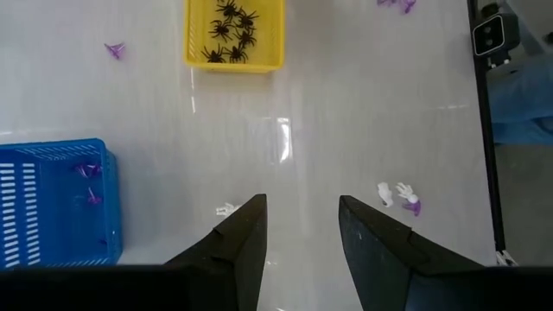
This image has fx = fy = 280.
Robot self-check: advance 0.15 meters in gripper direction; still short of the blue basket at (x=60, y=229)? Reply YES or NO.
YES.
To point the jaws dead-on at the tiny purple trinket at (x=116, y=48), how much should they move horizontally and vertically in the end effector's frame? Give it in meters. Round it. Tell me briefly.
Move 0.22 meters left and 0.07 meters up.
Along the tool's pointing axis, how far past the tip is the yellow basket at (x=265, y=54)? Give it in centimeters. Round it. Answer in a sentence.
For the fingertips to be even with the yellow basket at (x=265, y=54), the arm must advance 30 centimeters.
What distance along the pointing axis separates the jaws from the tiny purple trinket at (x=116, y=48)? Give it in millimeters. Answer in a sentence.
The forward distance from the fingertips along the gripper's pointing direction to the tiny purple trinket at (x=116, y=48) is 281 millimeters.
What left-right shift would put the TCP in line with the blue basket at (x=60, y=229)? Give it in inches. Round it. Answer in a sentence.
To line the gripper up with the blue basket at (x=60, y=229), it needs to move 11 inches left.
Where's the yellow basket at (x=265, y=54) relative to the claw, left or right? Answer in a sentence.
In this image, the yellow basket at (x=265, y=54) sits on the gripper's left.
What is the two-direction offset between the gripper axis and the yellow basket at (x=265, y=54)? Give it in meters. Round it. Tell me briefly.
Shift 0.03 meters left and 0.06 meters up.
